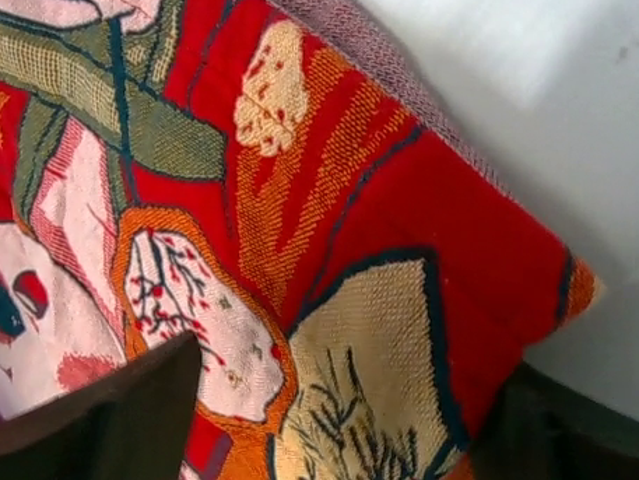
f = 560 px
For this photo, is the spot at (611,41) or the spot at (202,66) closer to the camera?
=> Comparing the spot at (611,41) and the spot at (202,66), the smaller distance from the camera belongs to the spot at (611,41).
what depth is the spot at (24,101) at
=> In this image, the depth of the spot at (24,101) is roughly 0.207 m.
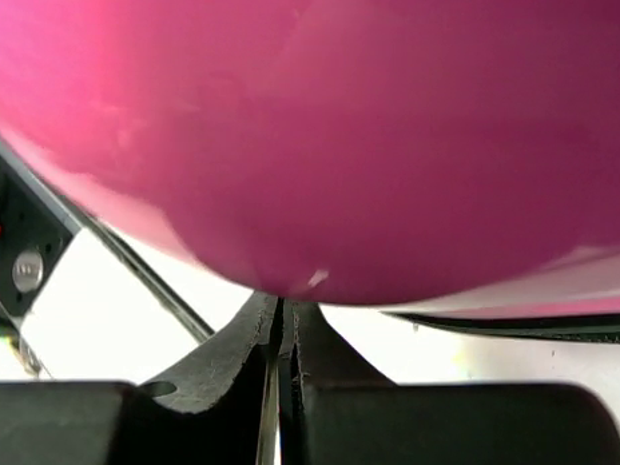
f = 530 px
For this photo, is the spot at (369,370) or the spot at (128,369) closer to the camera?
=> Comparing the spot at (369,370) and the spot at (128,369), the smaller distance from the camera belongs to the spot at (369,370).
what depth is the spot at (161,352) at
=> In this image, the depth of the spot at (161,352) is roughly 0.299 m.
